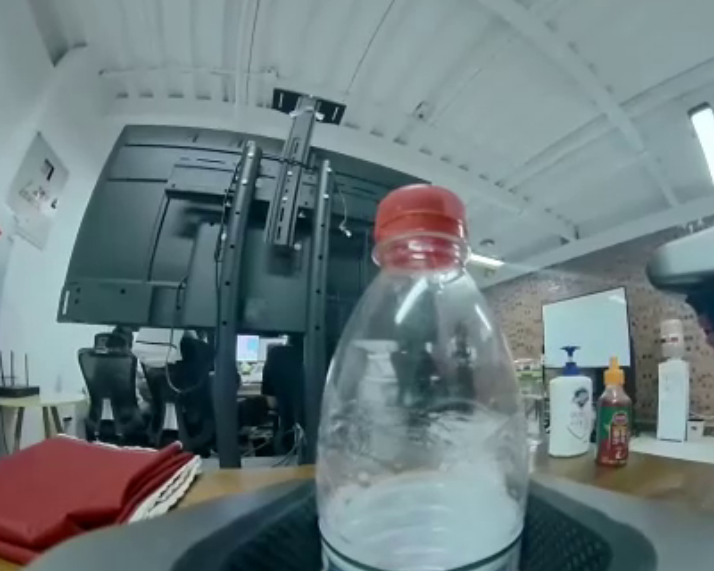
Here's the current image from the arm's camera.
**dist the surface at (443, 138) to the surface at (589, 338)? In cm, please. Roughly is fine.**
288cm.

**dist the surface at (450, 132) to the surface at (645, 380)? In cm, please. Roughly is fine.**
375cm.

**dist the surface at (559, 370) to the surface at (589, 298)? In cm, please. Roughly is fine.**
111cm.

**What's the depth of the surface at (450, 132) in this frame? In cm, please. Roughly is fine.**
240cm.

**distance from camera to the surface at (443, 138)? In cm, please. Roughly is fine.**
248cm.

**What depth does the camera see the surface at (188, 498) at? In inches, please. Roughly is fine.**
10in.

